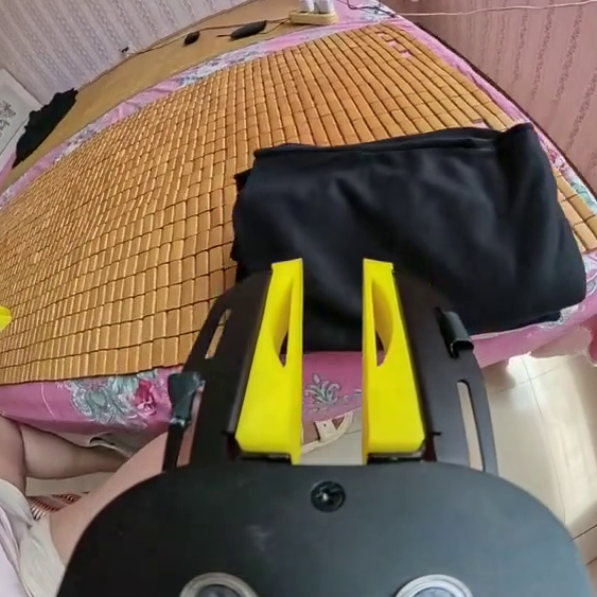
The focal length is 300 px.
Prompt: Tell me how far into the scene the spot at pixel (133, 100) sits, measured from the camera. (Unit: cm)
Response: 82.5 centimeters.

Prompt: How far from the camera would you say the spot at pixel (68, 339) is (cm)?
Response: 44.2 centimeters.

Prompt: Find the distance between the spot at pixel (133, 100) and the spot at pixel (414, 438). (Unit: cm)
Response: 122.3 centimeters.

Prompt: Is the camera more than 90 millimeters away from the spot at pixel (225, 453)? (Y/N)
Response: N.

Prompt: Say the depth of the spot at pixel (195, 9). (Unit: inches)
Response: 44.1 inches.

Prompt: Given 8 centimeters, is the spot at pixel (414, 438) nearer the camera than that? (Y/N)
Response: Y.

